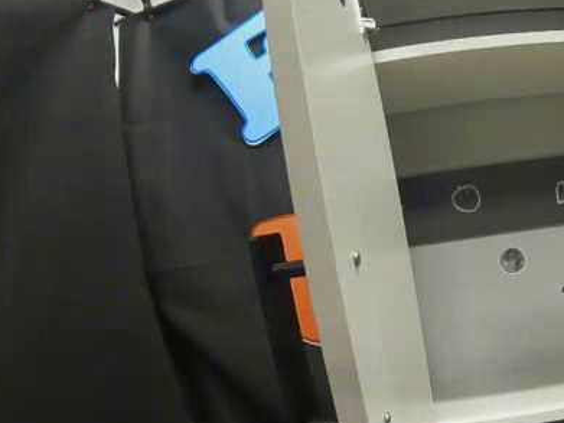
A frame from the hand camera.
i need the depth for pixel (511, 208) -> Around 573 millimetres
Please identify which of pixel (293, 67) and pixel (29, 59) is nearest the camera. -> Pixel (293, 67)
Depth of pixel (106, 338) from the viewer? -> Around 862 millimetres
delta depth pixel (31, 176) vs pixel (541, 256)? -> Around 262 millimetres
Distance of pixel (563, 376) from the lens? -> Around 506 millimetres
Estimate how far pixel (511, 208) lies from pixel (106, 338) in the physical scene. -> Around 790 millimetres
